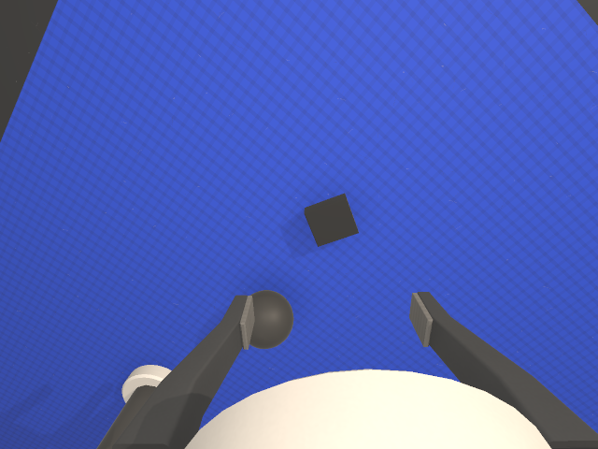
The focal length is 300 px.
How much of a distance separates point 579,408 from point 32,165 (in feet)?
2.521

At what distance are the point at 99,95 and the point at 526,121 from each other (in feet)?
1.418

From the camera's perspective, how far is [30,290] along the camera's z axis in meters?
0.414

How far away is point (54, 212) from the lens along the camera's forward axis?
369 mm

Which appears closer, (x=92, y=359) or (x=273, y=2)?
(x=273, y=2)

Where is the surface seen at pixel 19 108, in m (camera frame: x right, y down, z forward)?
(-0.301, -0.124, 0.328)

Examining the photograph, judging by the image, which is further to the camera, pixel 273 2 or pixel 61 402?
pixel 61 402

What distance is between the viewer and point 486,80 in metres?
0.289

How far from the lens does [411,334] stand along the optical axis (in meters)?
0.397

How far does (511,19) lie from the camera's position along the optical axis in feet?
0.886

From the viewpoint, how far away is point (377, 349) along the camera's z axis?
409 mm

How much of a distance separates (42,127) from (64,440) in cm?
52.6

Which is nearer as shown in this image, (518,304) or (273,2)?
(273,2)

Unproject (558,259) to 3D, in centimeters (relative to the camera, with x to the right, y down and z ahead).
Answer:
(29.5, 4.0, 34.7)

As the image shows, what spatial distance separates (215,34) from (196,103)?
66mm

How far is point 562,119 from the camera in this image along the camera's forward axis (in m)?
0.296

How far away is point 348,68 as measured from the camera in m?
0.293
